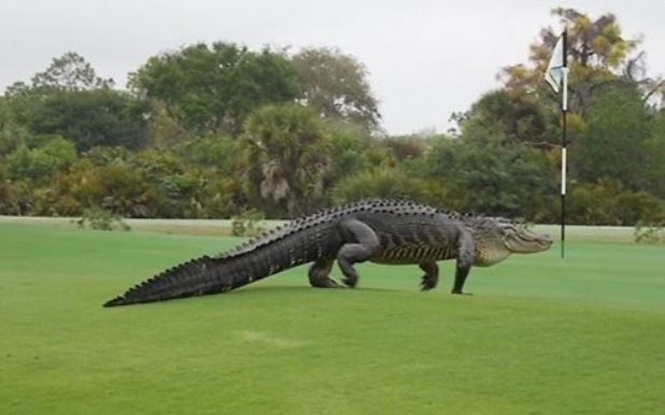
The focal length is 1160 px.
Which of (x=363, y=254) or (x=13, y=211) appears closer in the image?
(x=363, y=254)

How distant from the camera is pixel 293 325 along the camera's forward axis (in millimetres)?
7812

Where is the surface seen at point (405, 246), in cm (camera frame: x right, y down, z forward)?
(62, 34, 1001)

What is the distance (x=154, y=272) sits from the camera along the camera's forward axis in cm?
1416

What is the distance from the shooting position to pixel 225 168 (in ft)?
140

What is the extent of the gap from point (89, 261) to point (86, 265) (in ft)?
1.84

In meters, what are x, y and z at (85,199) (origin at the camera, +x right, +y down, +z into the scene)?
(-7.66, -0.25, 36.12)

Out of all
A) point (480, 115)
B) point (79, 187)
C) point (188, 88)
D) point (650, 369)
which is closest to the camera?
point (650, 369)

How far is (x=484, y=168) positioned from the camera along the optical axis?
3803 cm

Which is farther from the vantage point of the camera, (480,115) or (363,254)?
(480,115)

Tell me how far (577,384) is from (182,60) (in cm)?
6178

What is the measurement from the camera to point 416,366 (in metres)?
6.61

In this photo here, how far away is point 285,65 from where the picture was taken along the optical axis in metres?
65.8

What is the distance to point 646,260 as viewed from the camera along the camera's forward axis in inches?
747

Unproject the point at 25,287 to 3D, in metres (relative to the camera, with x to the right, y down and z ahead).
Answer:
(-2.81, 0.73, 10.66)

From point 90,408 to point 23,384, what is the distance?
2.20 feet

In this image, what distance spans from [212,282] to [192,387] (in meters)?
3.22

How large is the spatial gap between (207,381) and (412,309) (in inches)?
89.5

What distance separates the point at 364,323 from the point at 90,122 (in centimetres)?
5921

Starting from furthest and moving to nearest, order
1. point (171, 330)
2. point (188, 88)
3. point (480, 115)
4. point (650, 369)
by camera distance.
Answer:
point (188, 88), point (480, 115), point (171, 330), point (650, 369)

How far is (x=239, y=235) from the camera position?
27.1 m

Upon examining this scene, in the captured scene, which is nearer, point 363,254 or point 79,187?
point 363,254

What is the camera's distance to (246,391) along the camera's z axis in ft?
20.1
